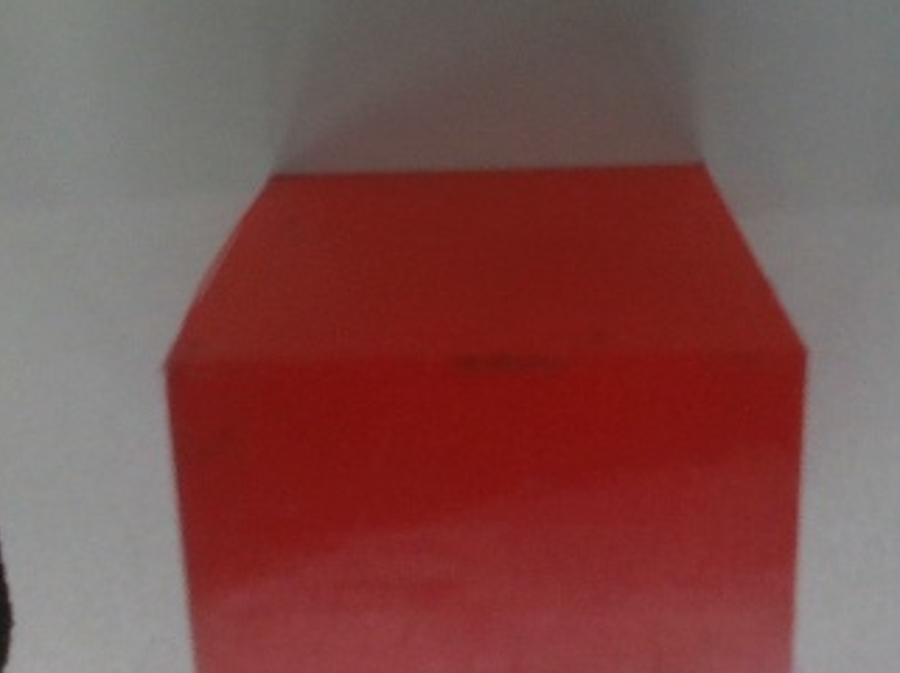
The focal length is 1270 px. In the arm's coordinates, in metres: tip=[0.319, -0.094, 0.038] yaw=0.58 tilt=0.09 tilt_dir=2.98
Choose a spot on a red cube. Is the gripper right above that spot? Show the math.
Red cube: pixel (483, 408)
Spot straight below the gripper: (494, 524)
Offset right in the picture: about 0.001 m
Offset up in the picture: about 0.017 m
Picture right, in the arm's axes = (cos(yaw), sin(yaw)) = (cos(0.58), sin(0.58)) = (0.836, 0.548)
Picture up, in the arm's axes = (-sin(yaw), cos(yaw)) = (-0.548, 0.836)
Move = offset right * picture right + offset up * picture up = 0.001 * (0.836, 0.548) + 0.017 * (-0.548, 0.836) = (-0.008, 0.015) m
Goal = tip + move = (0.319, -0.094) + (-0.008, 0.015) = (0.311, -0.079) m
Distance to move = sqrt((-0.008)^2 + 0.015^2) = 0.017 m
Lined up (within 0.02 m)? 0.017 < 0.02, so yes
